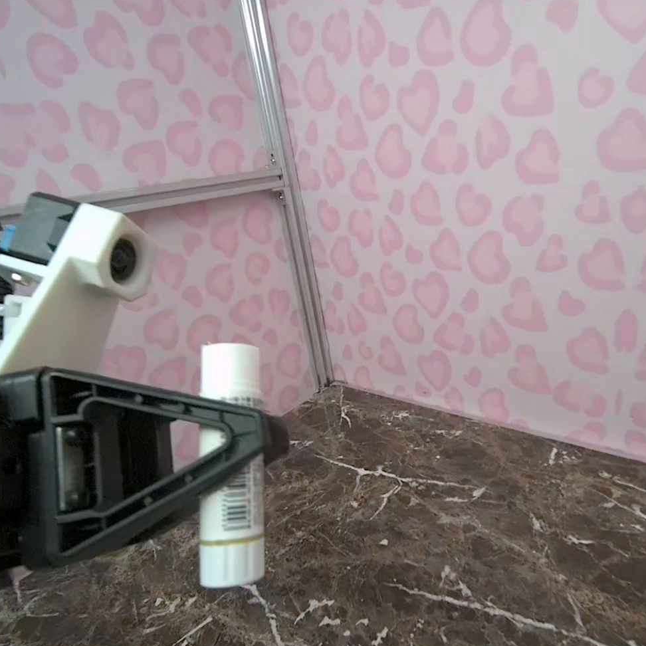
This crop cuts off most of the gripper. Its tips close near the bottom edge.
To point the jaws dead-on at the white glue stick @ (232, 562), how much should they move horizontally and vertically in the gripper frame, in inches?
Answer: 2.2 left; 1.8 down
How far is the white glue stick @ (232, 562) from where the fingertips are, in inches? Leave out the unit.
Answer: 3.8
